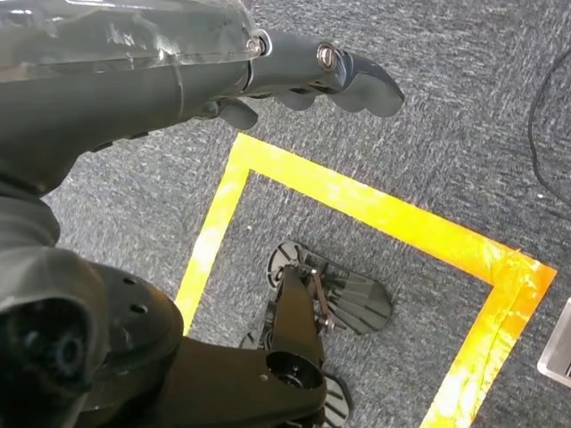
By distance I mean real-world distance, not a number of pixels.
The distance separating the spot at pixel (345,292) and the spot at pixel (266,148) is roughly 312 millimeters.
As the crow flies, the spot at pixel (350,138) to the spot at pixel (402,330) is 329 millimeters.
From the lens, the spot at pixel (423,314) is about 590 millimeters away.
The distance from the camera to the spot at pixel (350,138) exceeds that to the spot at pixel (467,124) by 93 millimeters.
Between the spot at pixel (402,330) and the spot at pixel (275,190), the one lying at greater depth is the spot at pixel (275,190).
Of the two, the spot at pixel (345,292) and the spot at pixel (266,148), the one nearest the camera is the spot at pixel (345,292).
